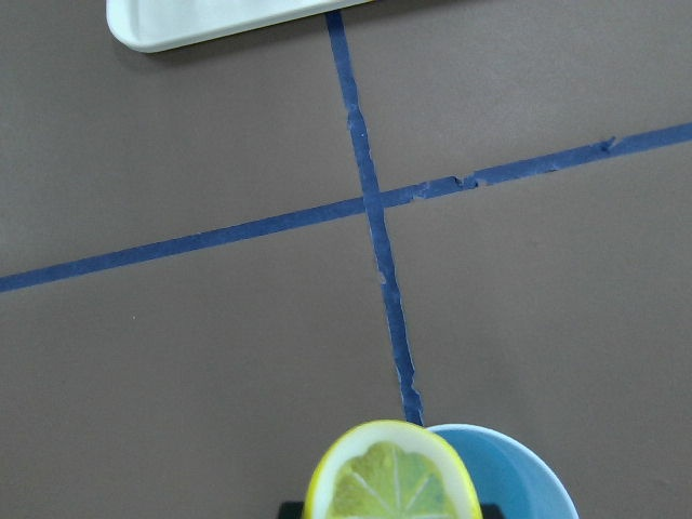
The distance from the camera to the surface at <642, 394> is 24.1 cm.
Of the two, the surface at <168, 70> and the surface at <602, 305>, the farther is the surface at <168, 70>.
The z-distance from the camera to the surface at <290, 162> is 30.0 cm.
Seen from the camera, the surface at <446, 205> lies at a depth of 27.8 cm.
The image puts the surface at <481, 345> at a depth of 25.9 cm.
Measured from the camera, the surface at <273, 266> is 28.8 cm away.
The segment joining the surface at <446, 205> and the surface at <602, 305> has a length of 9.5 cm.
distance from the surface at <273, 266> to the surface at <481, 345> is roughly 12.3 cm
